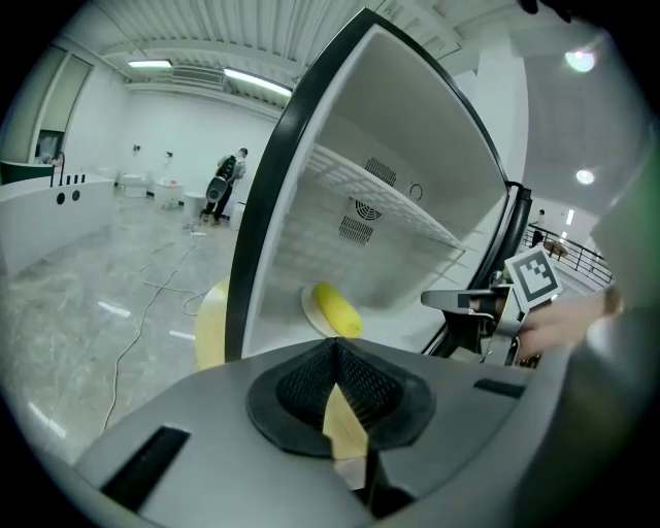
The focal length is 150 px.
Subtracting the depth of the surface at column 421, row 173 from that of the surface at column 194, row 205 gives 173.7 cm.
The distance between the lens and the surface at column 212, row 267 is 141.1 cm.
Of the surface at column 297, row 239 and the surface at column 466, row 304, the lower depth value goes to the surface at column 466, row 304.
